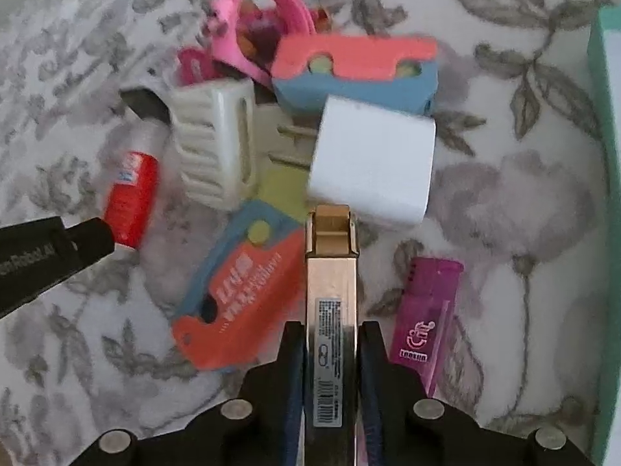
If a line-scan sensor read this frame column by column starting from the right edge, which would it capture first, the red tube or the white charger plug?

the white charger plug

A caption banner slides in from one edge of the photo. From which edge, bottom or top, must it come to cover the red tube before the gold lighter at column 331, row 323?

top

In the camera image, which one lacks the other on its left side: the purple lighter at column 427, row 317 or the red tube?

the red tube

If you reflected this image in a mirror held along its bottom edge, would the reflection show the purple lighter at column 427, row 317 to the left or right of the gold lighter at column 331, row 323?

right

